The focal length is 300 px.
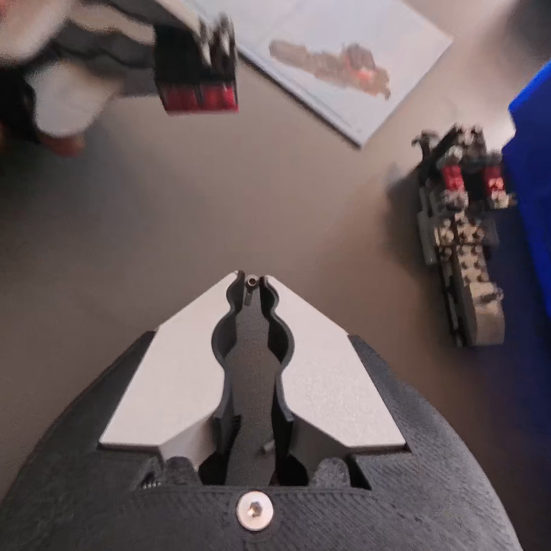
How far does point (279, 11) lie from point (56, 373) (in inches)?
10.71

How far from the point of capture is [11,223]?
156 millimetres

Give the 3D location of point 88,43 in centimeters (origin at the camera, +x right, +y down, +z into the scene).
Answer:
(-8.9, -10.8, 14.8)

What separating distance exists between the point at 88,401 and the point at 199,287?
9.9cm

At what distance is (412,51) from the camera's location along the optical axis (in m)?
0.24

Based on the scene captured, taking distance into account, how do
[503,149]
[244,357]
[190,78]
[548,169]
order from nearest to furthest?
[190,78]
[244,357]
[548,169]
[503,149]

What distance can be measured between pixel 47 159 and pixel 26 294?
0.08 meters

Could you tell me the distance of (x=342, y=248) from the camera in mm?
186

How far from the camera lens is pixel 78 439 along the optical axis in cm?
5.8

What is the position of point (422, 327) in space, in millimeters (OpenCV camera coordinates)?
(84, 32, 179)

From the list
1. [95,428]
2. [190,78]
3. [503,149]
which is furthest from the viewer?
[503,149]

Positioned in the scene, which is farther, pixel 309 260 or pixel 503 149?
pixel 503 149

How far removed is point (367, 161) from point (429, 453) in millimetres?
184

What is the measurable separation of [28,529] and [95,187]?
0.17 m

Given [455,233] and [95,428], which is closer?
[95,428]

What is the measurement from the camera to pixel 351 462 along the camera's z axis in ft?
0.20

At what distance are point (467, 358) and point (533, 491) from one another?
0.07 meters

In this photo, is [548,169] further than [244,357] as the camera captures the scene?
Yes

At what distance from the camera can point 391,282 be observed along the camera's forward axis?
0.18 meters

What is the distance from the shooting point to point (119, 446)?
0.190ft

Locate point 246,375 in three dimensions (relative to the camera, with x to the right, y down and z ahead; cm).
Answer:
(-1.6, 5.4, 15.3)

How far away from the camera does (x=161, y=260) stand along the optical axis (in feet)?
0.54

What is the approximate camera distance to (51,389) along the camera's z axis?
134mm
